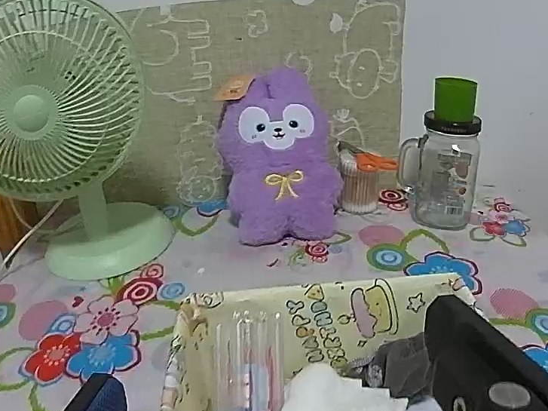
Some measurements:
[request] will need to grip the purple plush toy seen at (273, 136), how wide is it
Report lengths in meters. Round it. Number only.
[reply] 0.12
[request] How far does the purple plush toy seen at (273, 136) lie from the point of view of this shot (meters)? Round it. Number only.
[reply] 0.53
